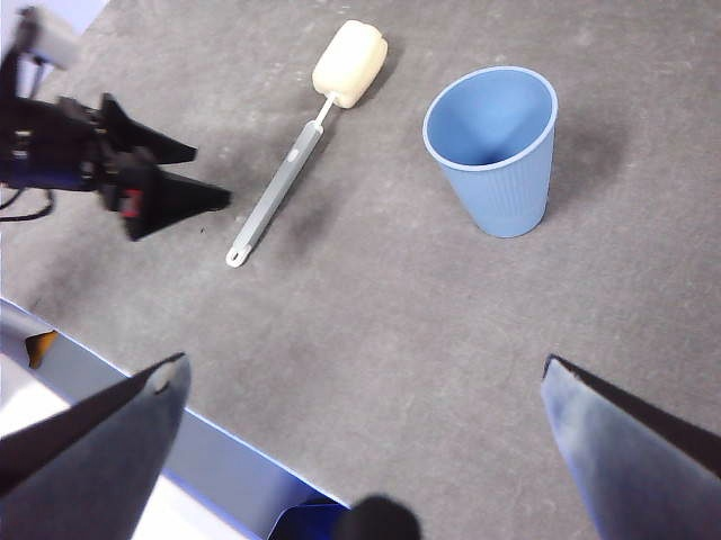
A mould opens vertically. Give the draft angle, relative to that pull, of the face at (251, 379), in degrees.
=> 90°.
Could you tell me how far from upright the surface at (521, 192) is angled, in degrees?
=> 6°.
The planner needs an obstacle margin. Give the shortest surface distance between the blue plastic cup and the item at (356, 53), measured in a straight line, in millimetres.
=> 155 mm.
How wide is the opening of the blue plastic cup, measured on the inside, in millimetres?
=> 78 mm.
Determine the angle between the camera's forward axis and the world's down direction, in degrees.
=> 34°.
